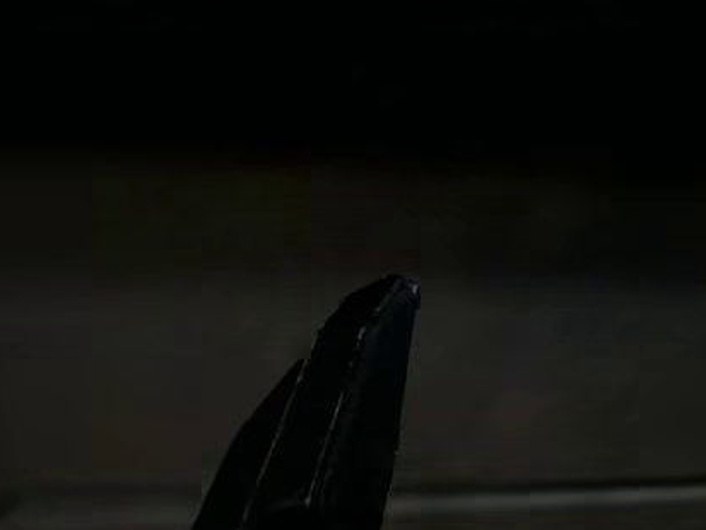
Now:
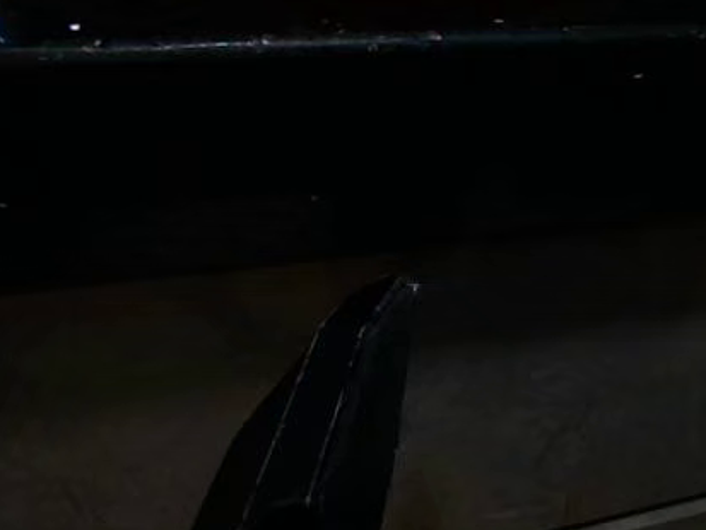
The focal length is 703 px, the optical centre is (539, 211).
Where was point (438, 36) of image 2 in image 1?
moved
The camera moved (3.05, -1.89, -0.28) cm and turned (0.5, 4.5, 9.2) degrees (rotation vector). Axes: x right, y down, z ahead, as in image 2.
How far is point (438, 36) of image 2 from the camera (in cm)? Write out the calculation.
In image 1: it moved, so can't triangulate
Depth ~ 12.8 cm
